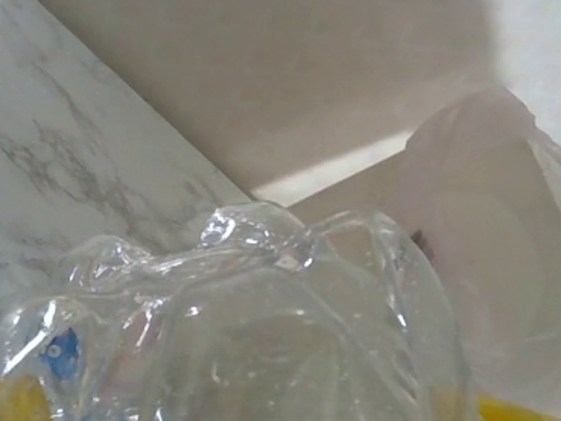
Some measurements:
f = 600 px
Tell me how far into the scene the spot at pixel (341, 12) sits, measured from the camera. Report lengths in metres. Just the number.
0.568
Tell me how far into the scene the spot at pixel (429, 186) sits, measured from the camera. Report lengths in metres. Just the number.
0.370
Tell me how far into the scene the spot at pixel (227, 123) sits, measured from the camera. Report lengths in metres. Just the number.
0.667
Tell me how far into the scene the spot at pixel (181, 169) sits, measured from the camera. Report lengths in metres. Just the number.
0.619
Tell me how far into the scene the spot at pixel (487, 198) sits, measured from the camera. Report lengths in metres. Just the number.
0.344
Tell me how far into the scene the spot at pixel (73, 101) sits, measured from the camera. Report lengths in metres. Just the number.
0.485
